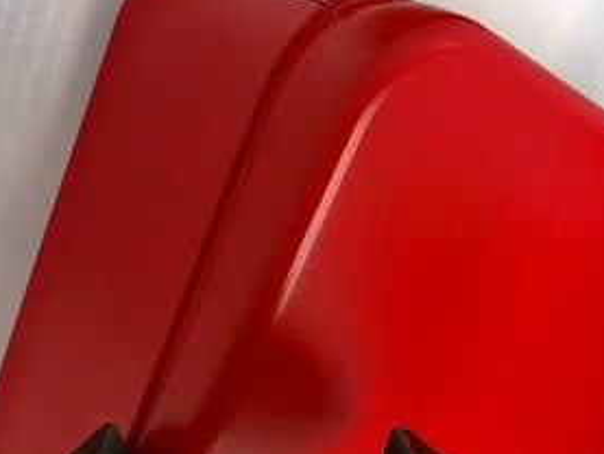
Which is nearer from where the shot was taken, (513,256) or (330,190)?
(330,190)

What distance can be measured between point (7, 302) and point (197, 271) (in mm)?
60

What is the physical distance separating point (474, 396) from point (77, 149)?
0.096 m

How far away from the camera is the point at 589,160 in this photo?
0.171 m

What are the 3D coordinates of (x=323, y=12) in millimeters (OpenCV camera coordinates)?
(3, -33, 141)

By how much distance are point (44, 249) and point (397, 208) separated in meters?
0.080

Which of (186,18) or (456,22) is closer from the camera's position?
(456,22)

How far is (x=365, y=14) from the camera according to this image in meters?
0.139

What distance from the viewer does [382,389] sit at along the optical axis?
156 mm

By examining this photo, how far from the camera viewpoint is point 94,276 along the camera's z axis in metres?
0.165

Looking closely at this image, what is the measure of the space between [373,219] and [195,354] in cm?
3.6

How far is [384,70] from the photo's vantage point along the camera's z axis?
0.133 m

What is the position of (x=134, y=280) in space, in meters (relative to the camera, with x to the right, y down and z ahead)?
(-0.031, 0.010, 0.156)

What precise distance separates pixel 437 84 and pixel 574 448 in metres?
0.116

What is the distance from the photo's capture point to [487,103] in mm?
148

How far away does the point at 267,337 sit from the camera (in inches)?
5.28

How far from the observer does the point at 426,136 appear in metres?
0.141

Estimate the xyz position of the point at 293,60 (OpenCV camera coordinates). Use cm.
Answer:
(-0.2, -2.6, 14.0)

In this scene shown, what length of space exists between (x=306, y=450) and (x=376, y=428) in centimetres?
1.7

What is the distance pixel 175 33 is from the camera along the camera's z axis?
6.38 inches

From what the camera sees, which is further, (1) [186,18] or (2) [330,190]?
(1) [186,18]
